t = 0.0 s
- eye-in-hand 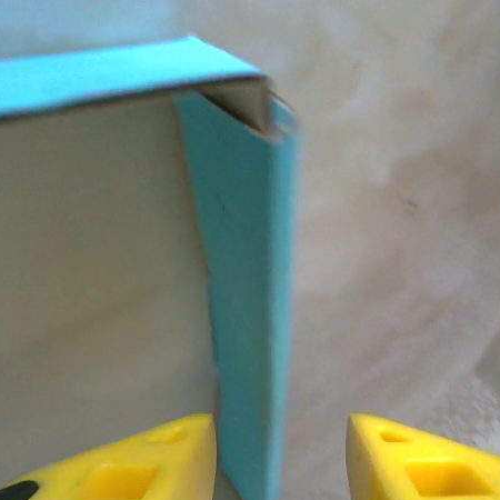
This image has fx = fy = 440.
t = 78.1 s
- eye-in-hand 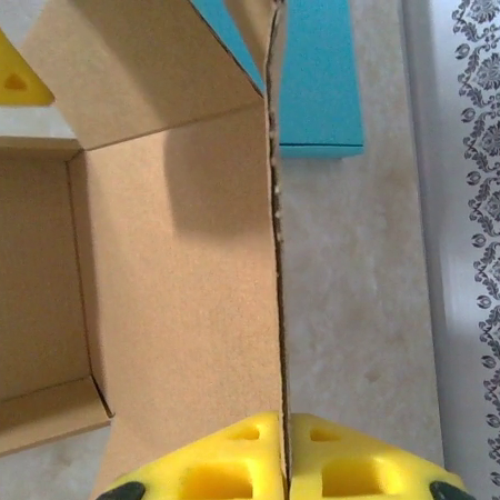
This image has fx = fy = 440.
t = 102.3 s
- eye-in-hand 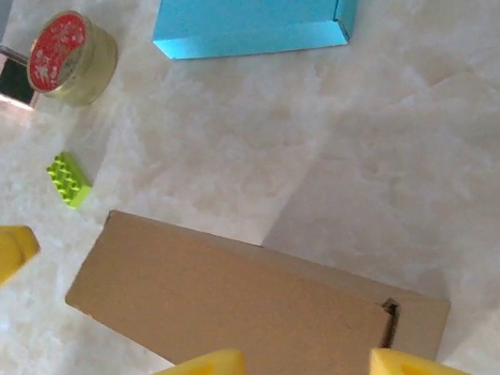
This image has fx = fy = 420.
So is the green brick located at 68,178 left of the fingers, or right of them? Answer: The answer is left.
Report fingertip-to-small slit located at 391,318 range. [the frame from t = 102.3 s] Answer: I estimate 5.5 cm.
